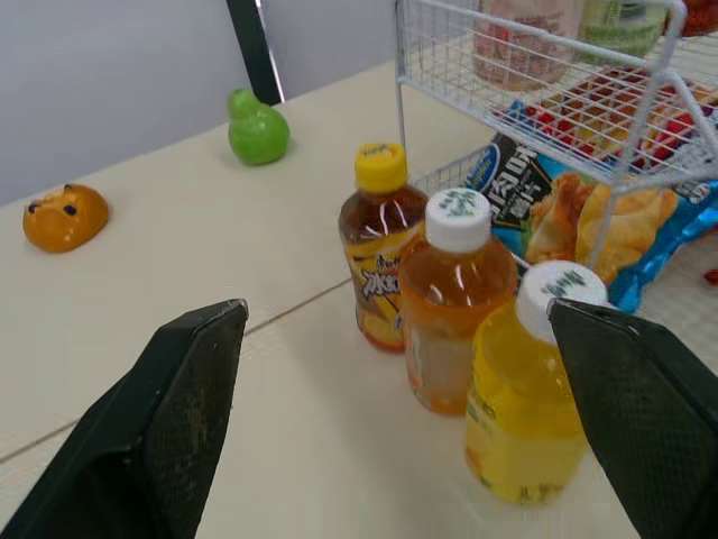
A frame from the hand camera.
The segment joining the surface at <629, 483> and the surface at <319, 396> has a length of 26 cm.
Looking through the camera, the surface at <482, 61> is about 28 cm away.
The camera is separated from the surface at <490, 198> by 33 cm.
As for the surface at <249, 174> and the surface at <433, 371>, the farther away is the surface at <249, 174>.
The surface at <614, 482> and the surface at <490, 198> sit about 28 cm from each other.
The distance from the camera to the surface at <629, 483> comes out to 7 cm.
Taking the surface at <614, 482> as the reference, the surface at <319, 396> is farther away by 24 cm.
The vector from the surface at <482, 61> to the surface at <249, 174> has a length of 34 cm.
